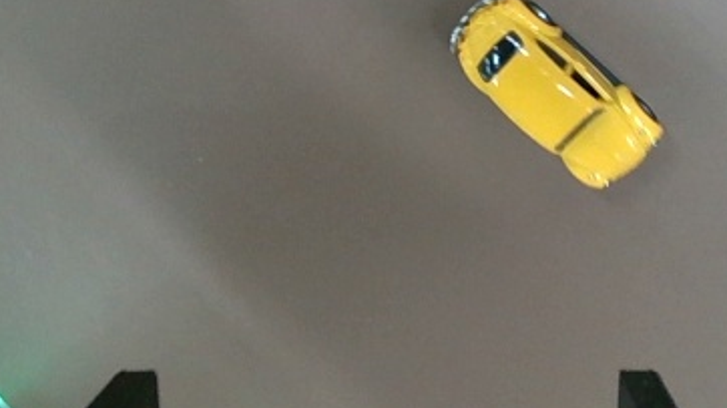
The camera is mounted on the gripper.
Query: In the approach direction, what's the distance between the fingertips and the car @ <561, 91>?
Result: The car @ <561, 91>: 18.9 cm.
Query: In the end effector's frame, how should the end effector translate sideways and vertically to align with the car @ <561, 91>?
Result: To center the car @ <561, 91> on the tool axis, the gripper moves 6.4 cm to the right and 4.6 cm up.
